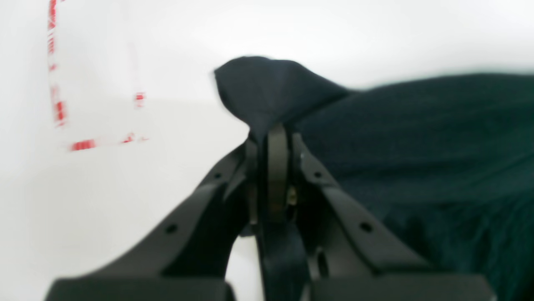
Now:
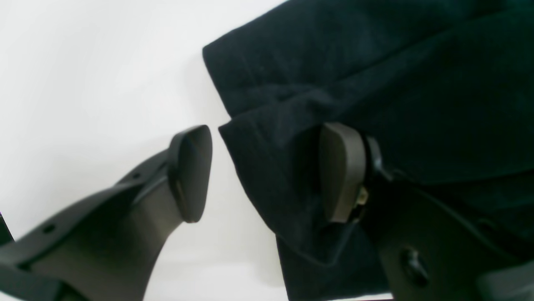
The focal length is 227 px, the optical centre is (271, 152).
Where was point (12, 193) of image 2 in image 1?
out of view
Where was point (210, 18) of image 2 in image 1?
out of view
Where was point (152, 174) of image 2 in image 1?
on the gripper
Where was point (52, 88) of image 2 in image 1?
out of view
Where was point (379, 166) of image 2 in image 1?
on the gripper
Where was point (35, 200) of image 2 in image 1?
out of view
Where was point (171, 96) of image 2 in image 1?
out of view
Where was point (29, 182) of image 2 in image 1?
out of view
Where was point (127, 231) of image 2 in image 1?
on the gripper
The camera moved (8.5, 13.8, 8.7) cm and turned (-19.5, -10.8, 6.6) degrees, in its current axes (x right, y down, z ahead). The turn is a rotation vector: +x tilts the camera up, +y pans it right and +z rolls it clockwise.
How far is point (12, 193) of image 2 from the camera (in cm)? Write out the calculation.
Same point in image 1: out of view, so can't triangulate
Estimated depth ≈ 22.1 cm
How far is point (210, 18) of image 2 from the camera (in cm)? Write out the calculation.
Same point in image 1: out of view, so can't triangulate
Estimated depth ≈ 12.9 cm
